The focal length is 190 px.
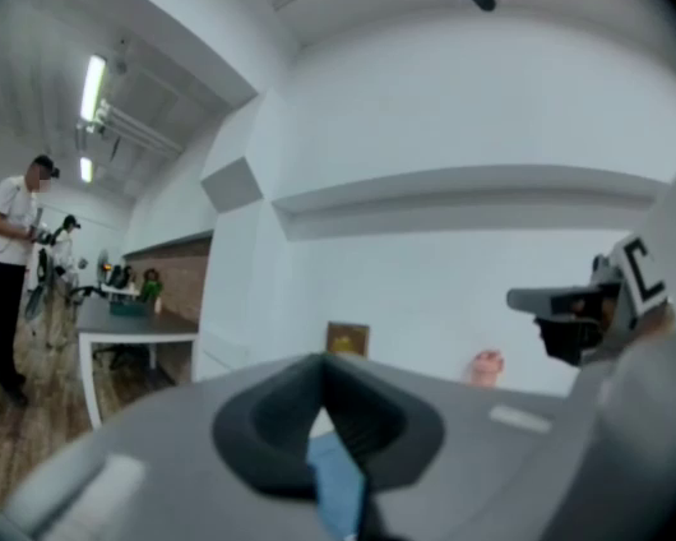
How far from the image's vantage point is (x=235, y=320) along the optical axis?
729 millimetres

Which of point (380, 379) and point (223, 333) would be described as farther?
point (223, 333)

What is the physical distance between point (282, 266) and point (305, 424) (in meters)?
0.834

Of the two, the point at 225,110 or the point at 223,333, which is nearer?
the point at 223,333

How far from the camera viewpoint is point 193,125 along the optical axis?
5.768 feet

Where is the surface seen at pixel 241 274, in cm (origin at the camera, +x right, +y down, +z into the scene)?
(-40.9, 2.2, 75.8)

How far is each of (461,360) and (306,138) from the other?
1.089m

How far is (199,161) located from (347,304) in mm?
1991

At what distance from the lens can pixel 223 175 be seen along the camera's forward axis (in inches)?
29.81

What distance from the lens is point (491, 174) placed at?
1.626ft

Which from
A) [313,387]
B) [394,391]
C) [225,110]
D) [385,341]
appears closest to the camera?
[394,391]

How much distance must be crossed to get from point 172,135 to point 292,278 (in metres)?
3.121

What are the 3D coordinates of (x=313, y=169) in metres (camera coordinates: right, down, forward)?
(-0.097, -0.419, 0.725)

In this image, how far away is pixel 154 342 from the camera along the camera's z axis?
1527 mm

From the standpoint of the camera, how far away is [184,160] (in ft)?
5.707

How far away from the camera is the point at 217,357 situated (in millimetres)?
714

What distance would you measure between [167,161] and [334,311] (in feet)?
12.470

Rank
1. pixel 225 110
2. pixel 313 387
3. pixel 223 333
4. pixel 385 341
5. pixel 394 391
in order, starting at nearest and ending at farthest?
pixel 394 391 < pixel 313 387 < pixel 385 341 < pixel 223 333 < pixel 225 110

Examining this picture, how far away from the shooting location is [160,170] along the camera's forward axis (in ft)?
7.971

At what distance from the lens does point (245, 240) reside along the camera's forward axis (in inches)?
31.00

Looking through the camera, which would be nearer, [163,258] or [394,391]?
[394,391]

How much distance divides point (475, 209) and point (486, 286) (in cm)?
27.1

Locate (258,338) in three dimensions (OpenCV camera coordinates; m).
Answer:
(-0.329, 0.291, 0.744)
